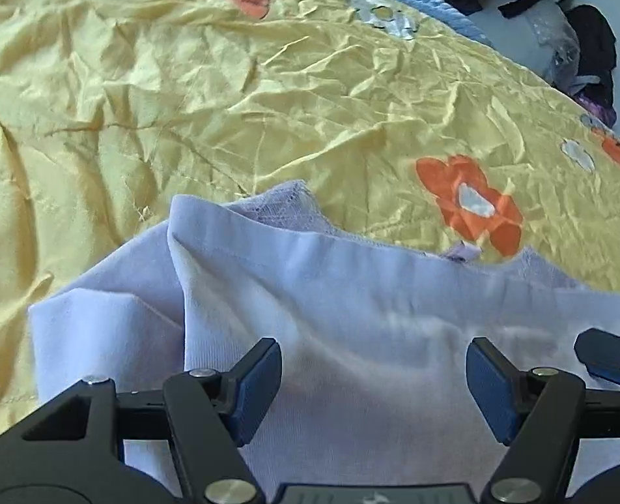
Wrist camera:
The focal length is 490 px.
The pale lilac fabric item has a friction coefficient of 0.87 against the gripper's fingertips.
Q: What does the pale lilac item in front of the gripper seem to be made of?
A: Soft woven or knitted fabric.
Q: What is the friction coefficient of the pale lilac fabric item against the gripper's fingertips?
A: Its friction coefficient against the fingertips is 0.87.
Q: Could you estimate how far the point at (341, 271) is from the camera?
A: The camera is 235 millimetres from the point at (341, 271).
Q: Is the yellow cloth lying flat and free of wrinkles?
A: No, the yellow cloth is wrinkled all over.
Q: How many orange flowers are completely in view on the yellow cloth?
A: There is one orange flower completely in view.
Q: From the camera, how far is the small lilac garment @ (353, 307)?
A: Approximately 228 millimetres.
